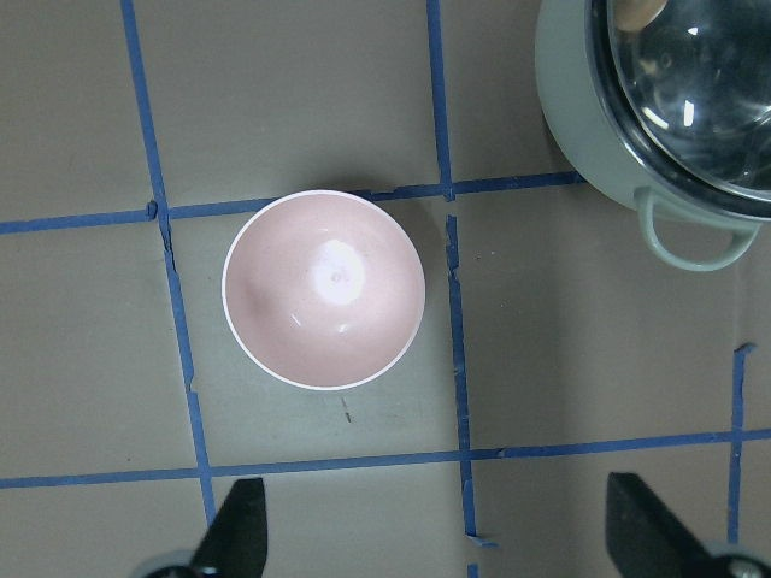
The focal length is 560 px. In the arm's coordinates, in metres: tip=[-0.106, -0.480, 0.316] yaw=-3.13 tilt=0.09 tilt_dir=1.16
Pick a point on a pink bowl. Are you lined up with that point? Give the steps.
Pink bowl: at (325, 283)
Where the gripper would land: (418, 305)
Error right in the image ≈ -0.077 m
Error up in the image ≈ 0.006 m
Image right, in the arm's axes = (cos(yaw), sin(yaw)) = (cos(-3.13), sin(-3.13)) = (-1.000, -0.012)
Image up, in the arm's axes = (-sin(yaw), cos(yaw)) = (0.012, -1.000)
Move = error right × image right + error up × image up = -0.077 × (-1.000, -0.012) + 0.006 × (0.012, -1.000) = (0.077, -0.005) m
Goal = tip + move = (-0.106, -0.480) + (0.077, -0.005) = (-0.029, -0.485) m
Length of the move = √(0.077² + (-0.005)²) = 0.077 m
Lined up (within 0.02 m)? 0.077 ≥ 0.02, so no
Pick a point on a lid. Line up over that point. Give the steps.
Lid: at (692, 60)
Where the gripper would land: (418, 305)
Error right in the image ≈ 0.193 m
Error up in the image ≈ 0.171 m
Image right, in the arm's axes = (cos(yaw), sin(yaw)) = (cos(-3.13), sin(-3.13)) = (-1.000, -0.012)
Image up, in the arm's axes = (-sin(yaw), cos(yaw)) = (0.012, -1.000)
Move = error right × image right + error up × image up = 0.193 × (-1.000, -0.012) + 0.171 × (0.012, -1.000) = (-0.191, -0.173) m
Goal = tip + move = (-0.106, -0.480) + (-0.191, -0.173) = (-0.297, -0.653) m
Length of the move = √((-0.191)² + (-0.173)²) = 0.258 m
Lined up before moving (within 0.02 m)? 0.258 ≥ 0.02, so no
